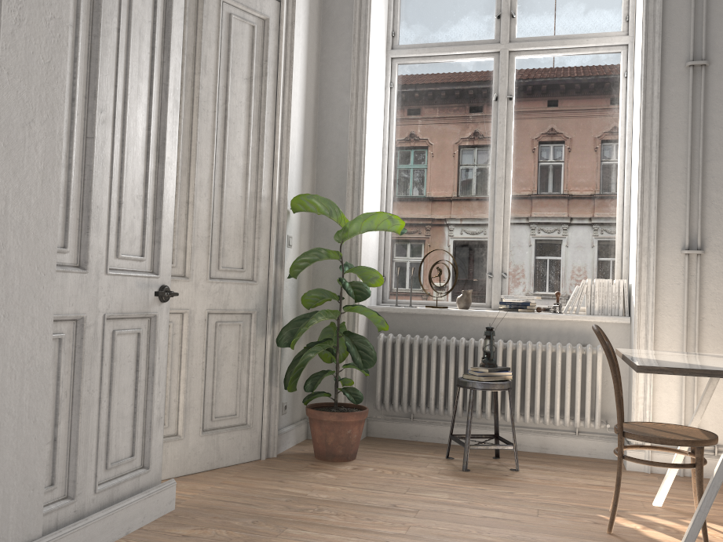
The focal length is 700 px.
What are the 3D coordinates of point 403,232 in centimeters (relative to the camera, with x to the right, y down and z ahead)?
(26, -24, 434)

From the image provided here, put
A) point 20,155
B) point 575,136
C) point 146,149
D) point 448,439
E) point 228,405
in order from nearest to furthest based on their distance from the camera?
point 20,155, point 146,149, point 228,405, point 448,439, point 575,136

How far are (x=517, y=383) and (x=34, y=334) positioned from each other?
3136mm

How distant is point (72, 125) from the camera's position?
255 cm

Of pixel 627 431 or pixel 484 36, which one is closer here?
pixel 627 431

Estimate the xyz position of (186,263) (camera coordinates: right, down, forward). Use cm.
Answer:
(-95, -4, 378)

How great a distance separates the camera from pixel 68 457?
258 centimetres

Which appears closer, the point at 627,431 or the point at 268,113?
the point at 627,431

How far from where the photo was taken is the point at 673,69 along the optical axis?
4328 millimetres

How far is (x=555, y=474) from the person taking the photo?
13.5 feet

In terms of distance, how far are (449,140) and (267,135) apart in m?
1.59

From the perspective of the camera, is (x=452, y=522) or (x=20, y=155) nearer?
(x=20, y=155)

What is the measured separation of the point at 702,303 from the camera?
4.22 metres

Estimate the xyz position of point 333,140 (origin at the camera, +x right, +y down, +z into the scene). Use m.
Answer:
(-0.20, -0.93, 4.92)

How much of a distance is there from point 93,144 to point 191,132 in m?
1.21

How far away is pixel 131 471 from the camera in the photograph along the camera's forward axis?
297cm

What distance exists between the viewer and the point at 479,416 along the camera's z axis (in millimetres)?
4655

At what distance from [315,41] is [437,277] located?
6.24ft

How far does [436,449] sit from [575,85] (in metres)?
2.75

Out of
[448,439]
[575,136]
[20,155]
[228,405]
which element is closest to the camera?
[20,155]

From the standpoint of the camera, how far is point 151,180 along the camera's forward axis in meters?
3.06

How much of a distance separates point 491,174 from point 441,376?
5.02 feet

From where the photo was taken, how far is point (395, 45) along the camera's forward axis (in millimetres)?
5339
